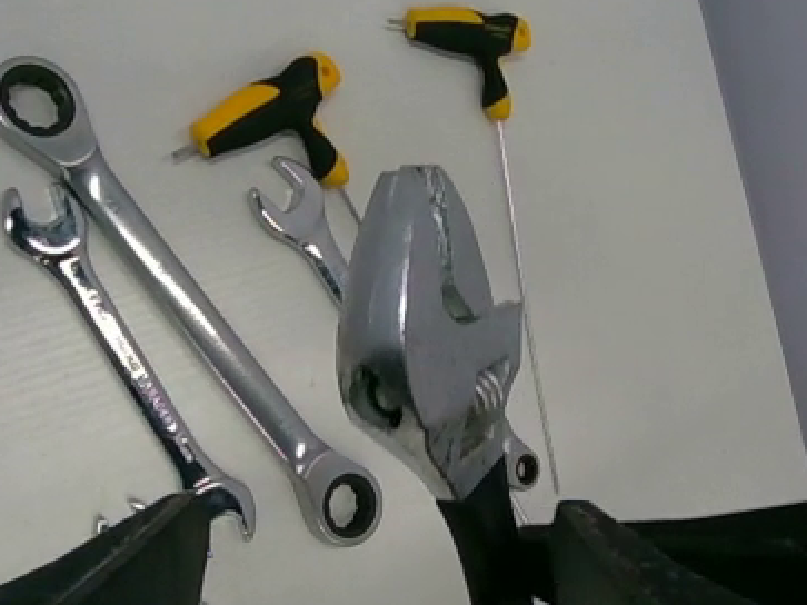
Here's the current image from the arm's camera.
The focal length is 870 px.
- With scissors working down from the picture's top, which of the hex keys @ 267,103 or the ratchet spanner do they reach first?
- The hex keys.
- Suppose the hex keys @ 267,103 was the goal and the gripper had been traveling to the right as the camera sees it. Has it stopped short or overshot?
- Overshot.
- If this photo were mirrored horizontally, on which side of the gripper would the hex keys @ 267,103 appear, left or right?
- Right.
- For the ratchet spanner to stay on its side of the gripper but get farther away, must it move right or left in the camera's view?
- Left.
